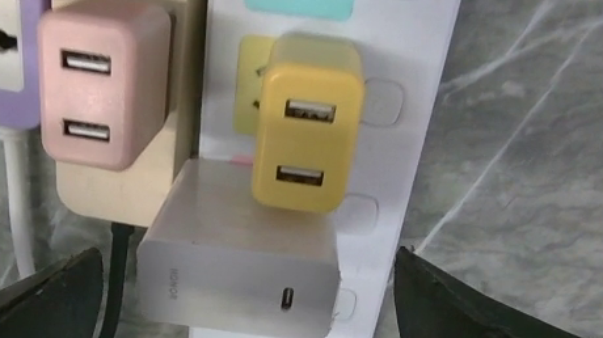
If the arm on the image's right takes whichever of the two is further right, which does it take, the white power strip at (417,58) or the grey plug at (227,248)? the white power strip
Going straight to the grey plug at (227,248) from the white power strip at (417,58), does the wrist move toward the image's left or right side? left
